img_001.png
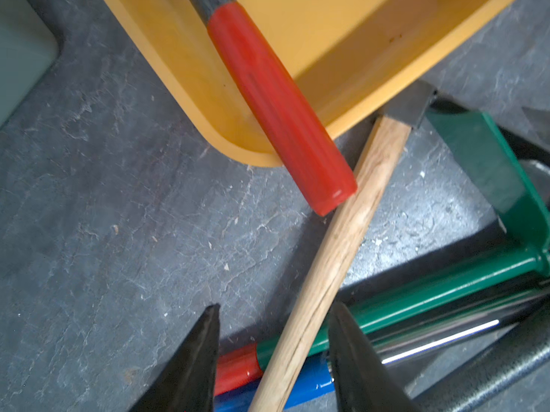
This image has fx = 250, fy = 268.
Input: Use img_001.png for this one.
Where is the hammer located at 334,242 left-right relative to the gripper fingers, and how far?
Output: right 4.7 cm
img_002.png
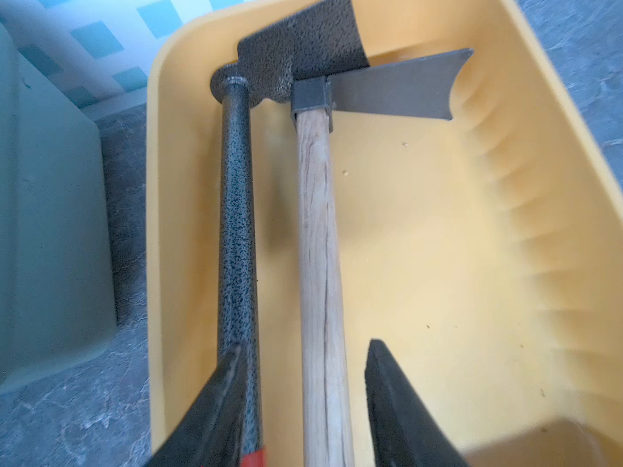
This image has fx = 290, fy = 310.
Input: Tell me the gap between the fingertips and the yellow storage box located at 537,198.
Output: 19.5 cm
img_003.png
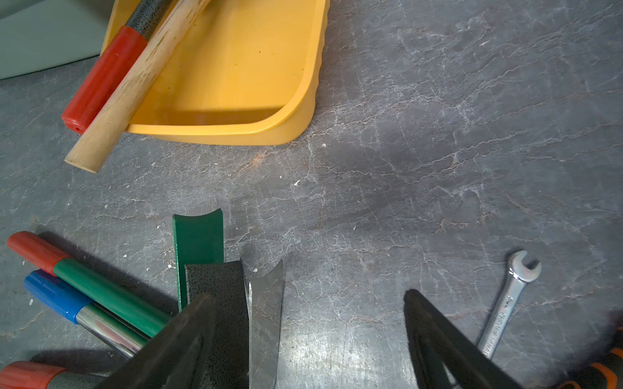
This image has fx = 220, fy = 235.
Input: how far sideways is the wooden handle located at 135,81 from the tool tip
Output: left 16.5 cm
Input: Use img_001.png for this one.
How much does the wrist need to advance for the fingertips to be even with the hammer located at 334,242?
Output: 8.4 cm
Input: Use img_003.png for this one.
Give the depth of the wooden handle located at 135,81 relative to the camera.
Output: 20.8 cm
